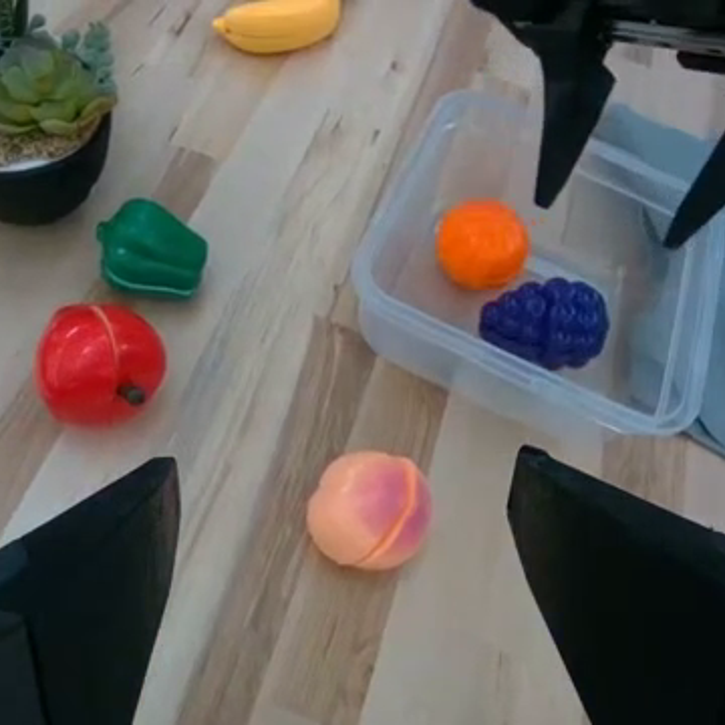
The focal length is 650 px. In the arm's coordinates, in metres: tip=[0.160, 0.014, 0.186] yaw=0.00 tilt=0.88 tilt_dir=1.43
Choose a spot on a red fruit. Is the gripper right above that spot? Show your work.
Red fruit: at (101, 353)
Where the gripper would land: (228, 643)
Gap right in the picture: about -0.064 m
Gap up in the picture: about 0.110 m
Picture right, in the arm's axes = (cos(yaw), sin(yaw)) = (cos(0.00), sin(0.00)) = (1.000, 0.000)
Picture up, in the arm's axes = (-sin(yaw), cos(yaw)) = (0.000, 1.000)
Move = gap right * picture right + gap up * picture up = -0.064 * (1.000, 0.000) + 0.110 * (0.000, 1.000) = (-0.064, 0.110) m
Goal = tip + move = (0.160, 0.014) + (-0.064, 0.110) = (0.096, 0.124) m
Length of the move = sqrt((-0.064)^2 + 0.110^2) = 0.127 m
Lined up (within 0.02 m)? 0.127 >= 0.02, so no
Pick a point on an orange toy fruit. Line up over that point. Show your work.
Orange toy fruit: at (369, 502)
Where the gripper would land: (228, 643)
Gap right in the picture: about 0.054 m
Gap up in the picture: about 0.052 m
Picture right, in the arm's axes = (cos(yaw), sin(yaw)) = (cos(0.00), sin(0.00)) = (1.000, 0.000)
Picture up, in the arm's axes = (-sin(yaw), cos(yaw)) = (0.000, 1.000)
Move = gap right * picture right + gap up * picture up = 0.054 * (1.000, 0.000) + 0.052 * (0.000, 1.000) = (0.054, 0.052) m
Goal = tip + move = (0.160, 0.014) + (0.054, 0.052) = (0.214, 0.066) m
Length of the move = sqrt(0.054^2 + 0.052^2) = 0.075 m
Lined up to begin with (within 0.02 m)? 0.075 >= 0.02, so no
